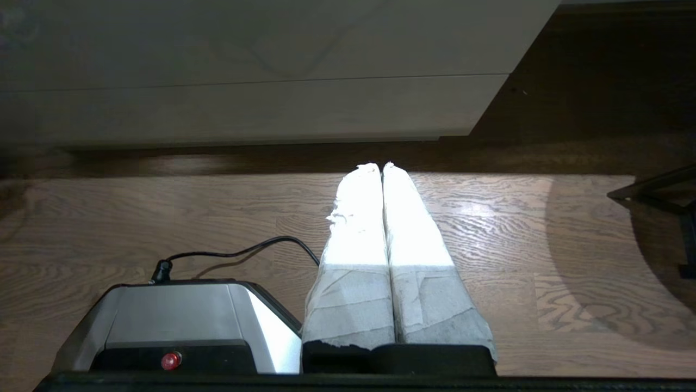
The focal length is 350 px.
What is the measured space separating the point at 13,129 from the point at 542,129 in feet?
4.012

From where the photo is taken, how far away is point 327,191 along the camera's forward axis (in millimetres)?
875

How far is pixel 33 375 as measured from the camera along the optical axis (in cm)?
81.8

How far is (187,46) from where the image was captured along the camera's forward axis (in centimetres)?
49.0

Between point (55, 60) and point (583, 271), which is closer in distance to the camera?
point (55, 60)

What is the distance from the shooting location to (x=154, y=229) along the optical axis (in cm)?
88.1

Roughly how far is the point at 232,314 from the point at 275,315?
72mm

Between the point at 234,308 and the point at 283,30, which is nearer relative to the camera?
the point at 283,30

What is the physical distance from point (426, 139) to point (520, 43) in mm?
358

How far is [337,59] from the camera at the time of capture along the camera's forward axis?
51.9 cm

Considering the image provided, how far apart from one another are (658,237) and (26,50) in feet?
4.082

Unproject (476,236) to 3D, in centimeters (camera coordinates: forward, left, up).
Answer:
(81.9, -29.1, -8.9)

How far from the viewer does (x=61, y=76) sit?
0.558 meters

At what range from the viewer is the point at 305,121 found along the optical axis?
726 millimetres

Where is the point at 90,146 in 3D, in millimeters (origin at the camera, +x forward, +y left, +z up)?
(866, 650, 128)

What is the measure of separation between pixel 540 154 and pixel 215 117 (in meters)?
0.752

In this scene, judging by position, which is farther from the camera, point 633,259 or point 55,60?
point 633,259

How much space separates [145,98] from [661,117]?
115.1 cm

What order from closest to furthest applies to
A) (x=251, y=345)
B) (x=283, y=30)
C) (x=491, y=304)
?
1. (x=283, y=30)
2. (x=251, y=345)
3. (x=491, y=304)

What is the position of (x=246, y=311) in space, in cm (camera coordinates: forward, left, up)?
(58.3, 17.4, -18.8)

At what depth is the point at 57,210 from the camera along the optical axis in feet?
2.983

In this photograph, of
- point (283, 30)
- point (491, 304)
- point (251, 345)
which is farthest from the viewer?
point (491, 304)

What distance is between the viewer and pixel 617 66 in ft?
2.928
